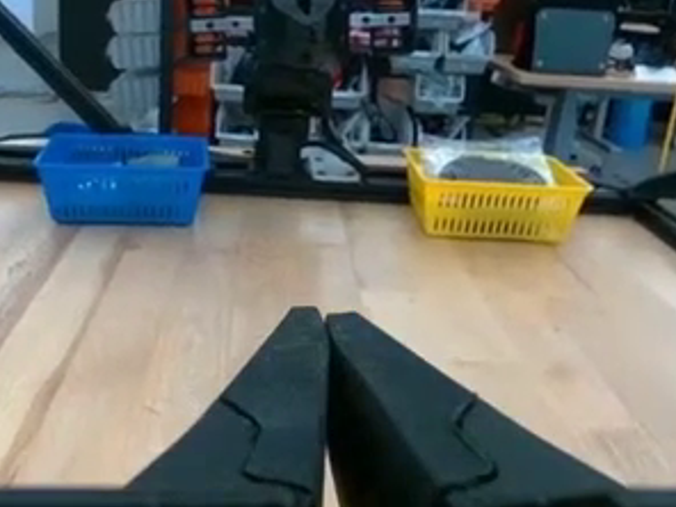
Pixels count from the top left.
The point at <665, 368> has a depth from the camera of 0.514 m.
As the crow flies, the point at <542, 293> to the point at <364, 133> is 1.768 m.
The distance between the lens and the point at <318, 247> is 0.649 m.
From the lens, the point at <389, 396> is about 0.079 m away.
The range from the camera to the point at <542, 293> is 0.607 m.
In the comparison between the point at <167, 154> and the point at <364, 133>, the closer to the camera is the point at <167, 154>.
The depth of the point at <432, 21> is 2.190 m.
